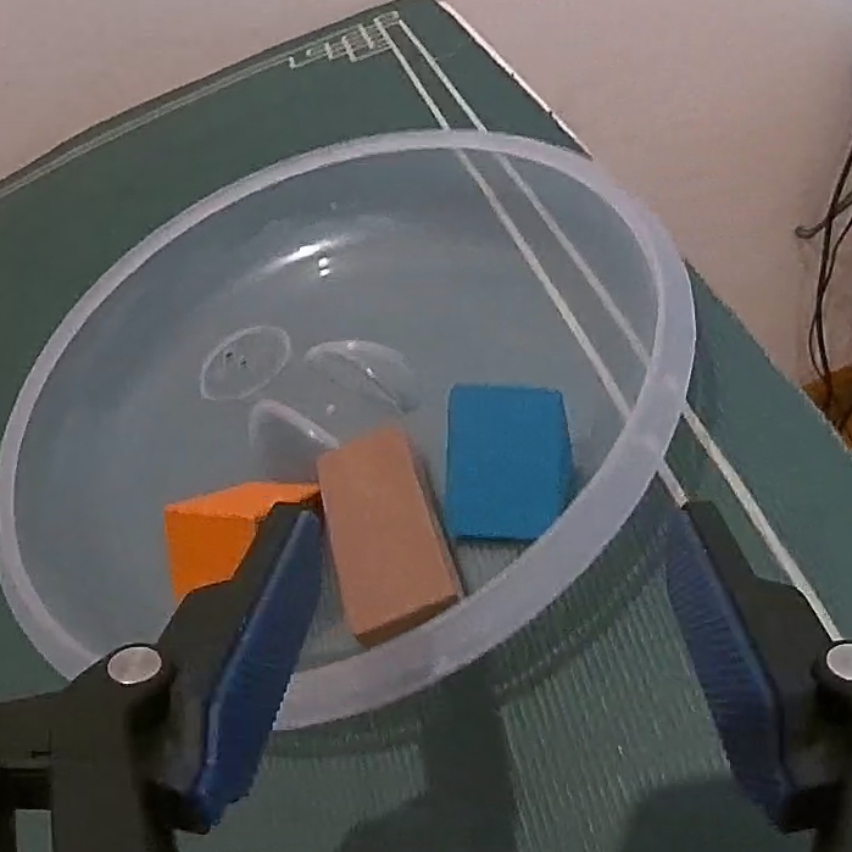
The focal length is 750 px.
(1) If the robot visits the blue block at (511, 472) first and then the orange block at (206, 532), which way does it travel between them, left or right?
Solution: Left
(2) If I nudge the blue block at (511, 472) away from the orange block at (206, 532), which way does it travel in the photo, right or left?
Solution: Right
